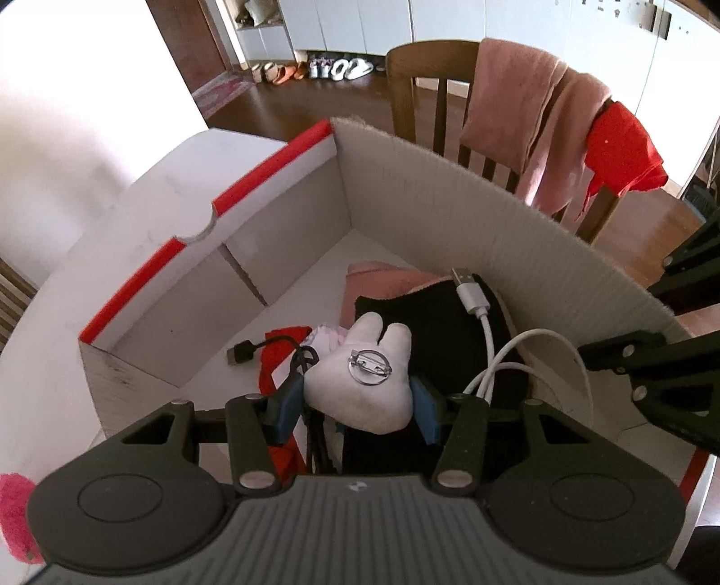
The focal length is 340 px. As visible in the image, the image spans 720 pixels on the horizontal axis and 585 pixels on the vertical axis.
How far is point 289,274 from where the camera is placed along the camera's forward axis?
10.02 inches

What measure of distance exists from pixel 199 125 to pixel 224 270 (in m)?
1.171

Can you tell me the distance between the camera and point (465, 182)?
0.154 m

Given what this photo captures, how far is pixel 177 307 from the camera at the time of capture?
190 millimetres

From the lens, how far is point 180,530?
41 millimetres

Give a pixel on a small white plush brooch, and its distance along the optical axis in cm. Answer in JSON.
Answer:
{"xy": [365, 383], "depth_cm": 13.7}

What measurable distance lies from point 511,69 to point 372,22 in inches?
64.14

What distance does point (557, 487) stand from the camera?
5.0cm

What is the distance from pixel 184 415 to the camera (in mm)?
81

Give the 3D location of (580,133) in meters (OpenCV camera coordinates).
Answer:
(0.321, -0.240, 0.359)

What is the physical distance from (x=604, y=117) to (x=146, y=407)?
585 millimetres

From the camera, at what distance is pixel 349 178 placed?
0.229 metres

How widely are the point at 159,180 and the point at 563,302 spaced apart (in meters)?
0.470

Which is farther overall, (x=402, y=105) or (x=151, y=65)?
(x=151, y=65)

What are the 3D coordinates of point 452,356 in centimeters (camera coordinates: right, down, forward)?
(4.8, 2.8, 16.5)

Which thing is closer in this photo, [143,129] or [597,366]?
[597,366]

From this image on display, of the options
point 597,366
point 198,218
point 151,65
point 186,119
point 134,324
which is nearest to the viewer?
point 597,366

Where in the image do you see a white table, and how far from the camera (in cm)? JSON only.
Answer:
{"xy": [113, 234], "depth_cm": 34.9}

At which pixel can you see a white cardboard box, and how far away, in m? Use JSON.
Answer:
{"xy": [450, 198], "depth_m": 0.171}

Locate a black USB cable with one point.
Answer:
(252, 351)

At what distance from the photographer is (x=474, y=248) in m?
0.184
